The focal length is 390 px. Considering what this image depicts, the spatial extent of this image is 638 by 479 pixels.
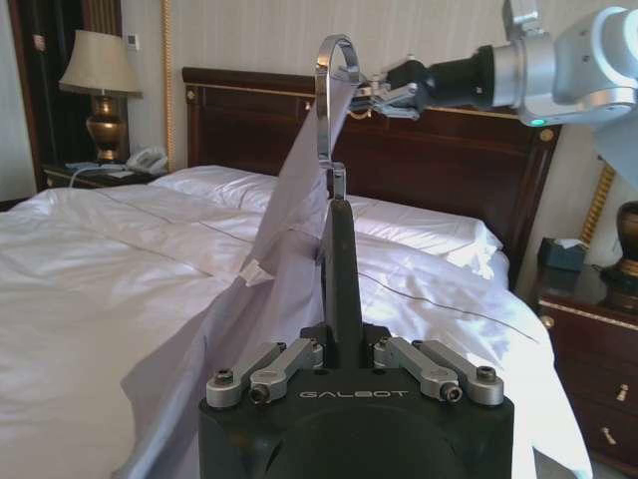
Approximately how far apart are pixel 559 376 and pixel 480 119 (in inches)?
41.11

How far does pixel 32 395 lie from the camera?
62.6 cm

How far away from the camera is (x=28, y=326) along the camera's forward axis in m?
0.79

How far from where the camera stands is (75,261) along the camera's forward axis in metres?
1.10

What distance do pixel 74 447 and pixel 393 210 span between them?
1410mm

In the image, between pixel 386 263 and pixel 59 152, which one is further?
pixel 59 152

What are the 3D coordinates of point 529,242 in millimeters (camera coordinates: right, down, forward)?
(913, -8, 1706)

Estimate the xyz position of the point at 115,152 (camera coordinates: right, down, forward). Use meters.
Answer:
(-1.301, -0.586, 2.468)

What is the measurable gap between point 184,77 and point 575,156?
2016 millimetres

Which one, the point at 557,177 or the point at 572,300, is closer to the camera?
the point at 572,300

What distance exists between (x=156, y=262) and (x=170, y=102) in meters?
1.68

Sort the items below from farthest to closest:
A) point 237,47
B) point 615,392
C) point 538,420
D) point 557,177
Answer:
point 237,47
point 557,177
point 615,392
point 538,420

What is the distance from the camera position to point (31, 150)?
126.71 inches

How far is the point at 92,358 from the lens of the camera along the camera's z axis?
2.366 ft

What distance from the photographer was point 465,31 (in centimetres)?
163.8

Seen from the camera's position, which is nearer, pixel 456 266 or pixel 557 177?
pixel 456 266

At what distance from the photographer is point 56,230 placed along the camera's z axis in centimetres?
132.9

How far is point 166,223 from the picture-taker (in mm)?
1325

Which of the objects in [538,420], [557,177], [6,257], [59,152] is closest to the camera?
[538,420]

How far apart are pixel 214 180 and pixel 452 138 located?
1.15 m

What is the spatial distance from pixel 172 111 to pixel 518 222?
6.771 feet

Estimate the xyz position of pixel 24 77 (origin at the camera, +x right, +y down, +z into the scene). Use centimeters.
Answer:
(-229.5, -129.6, 301.7)

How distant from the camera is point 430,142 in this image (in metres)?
1.78
